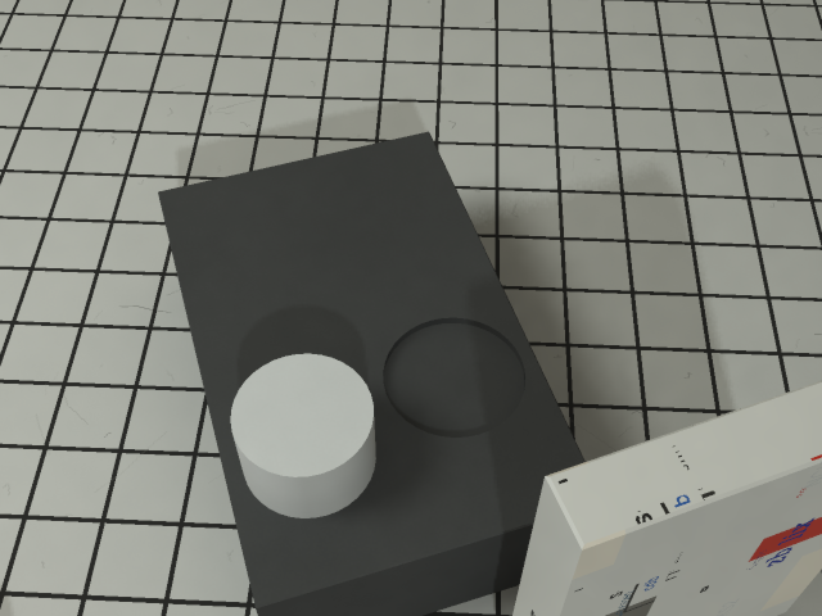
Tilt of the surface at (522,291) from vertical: 90°
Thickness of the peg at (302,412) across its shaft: 4 cm
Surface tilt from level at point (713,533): 90°
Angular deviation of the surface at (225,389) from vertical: 90°
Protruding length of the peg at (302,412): 3 cm
